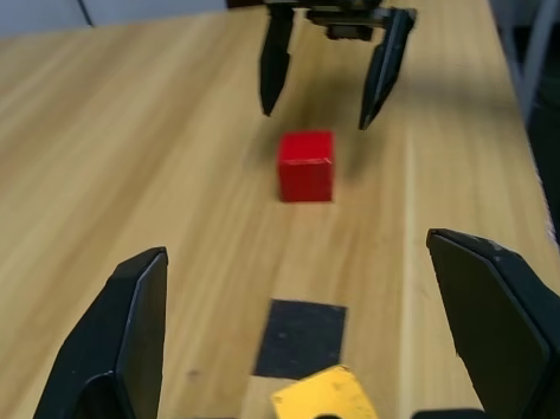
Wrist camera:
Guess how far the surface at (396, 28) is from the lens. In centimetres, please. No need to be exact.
That's 32 centimetres.
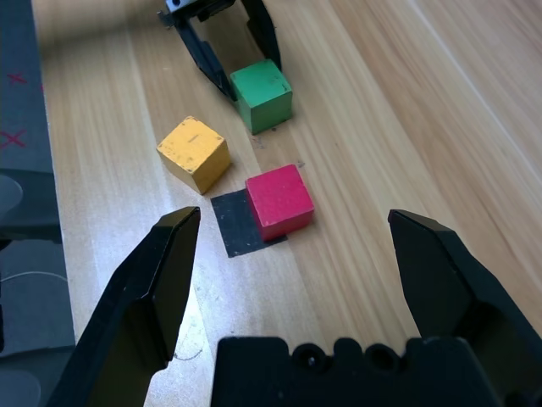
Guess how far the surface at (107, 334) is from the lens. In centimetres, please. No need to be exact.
That's 7 centimetres.
